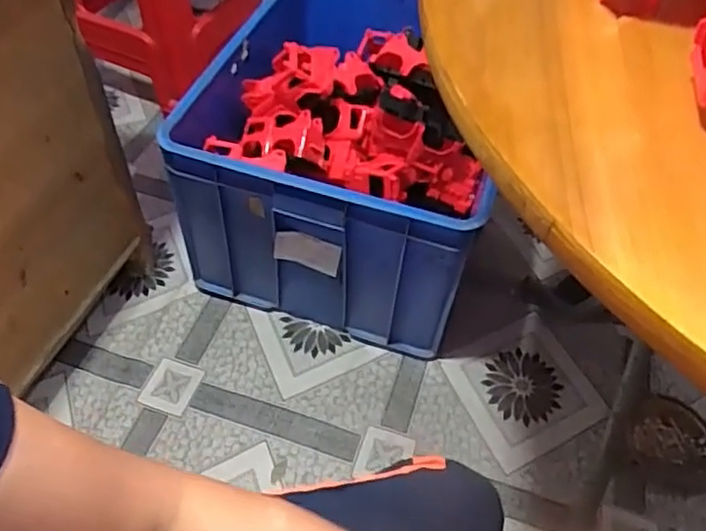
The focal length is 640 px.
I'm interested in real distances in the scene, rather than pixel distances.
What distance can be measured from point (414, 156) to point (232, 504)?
812 mm

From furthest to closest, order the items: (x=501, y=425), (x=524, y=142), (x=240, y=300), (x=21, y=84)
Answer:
(x=240, y=300), (x=501, y=425), (x=21, y=84), (x=524, y=142)

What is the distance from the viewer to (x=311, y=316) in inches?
44.68

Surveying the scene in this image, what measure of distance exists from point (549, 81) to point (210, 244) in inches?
31.19

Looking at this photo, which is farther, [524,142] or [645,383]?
[645,383]

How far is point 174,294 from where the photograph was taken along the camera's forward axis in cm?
119.9

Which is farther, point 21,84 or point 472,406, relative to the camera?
point 472,406

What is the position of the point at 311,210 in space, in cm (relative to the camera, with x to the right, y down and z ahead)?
(-6.0, -7.8, 92.4)

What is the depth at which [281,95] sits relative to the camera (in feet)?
3.442

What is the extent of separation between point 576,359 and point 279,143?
659mm

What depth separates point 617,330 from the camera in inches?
44.52

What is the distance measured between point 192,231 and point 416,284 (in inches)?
15.18

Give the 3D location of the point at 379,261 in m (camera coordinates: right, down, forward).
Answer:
(0.040, -0.006, 0.972)

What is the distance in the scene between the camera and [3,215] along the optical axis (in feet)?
2.693

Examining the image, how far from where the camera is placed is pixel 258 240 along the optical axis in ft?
3.352

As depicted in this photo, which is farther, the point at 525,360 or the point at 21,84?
the point at 525,360

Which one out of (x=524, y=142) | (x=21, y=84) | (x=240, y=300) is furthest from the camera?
(x=240, y=300)

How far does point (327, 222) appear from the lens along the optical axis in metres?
0.933

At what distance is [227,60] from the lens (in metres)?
1.107

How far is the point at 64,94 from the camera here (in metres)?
0.868

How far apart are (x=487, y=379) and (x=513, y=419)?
0.261 feet

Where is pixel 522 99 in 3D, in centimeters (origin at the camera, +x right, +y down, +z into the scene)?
(9.5, -9.3, 35.9)

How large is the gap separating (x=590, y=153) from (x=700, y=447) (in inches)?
31.18
